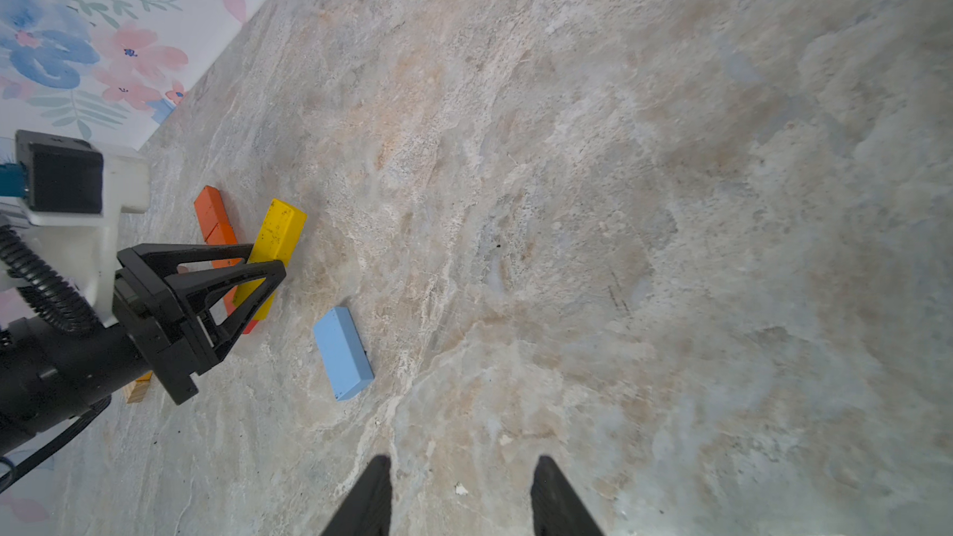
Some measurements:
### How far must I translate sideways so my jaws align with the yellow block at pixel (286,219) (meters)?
0.145 m left.

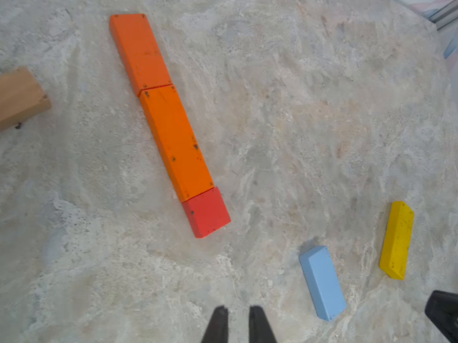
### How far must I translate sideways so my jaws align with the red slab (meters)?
0.029 m left.

